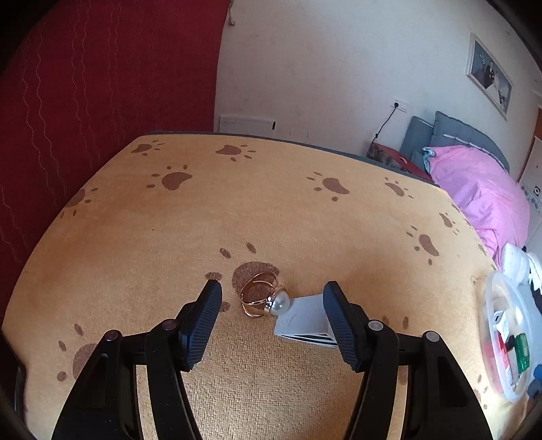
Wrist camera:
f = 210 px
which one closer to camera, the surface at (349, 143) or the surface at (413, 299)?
the surface at (413, 299)
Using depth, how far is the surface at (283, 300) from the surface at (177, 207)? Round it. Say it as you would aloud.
fifteen centimetres
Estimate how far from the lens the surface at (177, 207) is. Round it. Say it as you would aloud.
twenty-one centimetres
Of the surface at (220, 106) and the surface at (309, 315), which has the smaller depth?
the surface at (309, 315)
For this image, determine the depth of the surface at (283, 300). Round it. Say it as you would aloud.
fourteen centimetres
